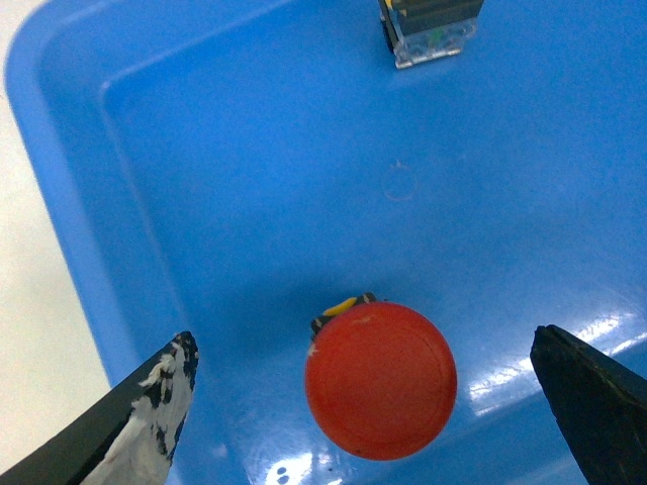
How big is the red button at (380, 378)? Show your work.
Physical size ≈ 3.8 cm
Edges: (369, 458), (392, 302)
Apparent size = sqrt((392 - 369)^2 + (458 - 302)^2) = 158 px
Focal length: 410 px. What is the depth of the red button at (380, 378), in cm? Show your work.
Depth = focal length * physical size / apparent size = 410 * 3.8 / 158 = 9.9 cm
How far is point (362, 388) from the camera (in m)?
0.100
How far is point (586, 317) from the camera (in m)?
0.174
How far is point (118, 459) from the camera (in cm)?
6.7
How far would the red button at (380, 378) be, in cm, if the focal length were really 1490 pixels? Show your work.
Depth = focal length * physical size / apparent size = 1490 * 3.8 / 158 = 35.8 cm
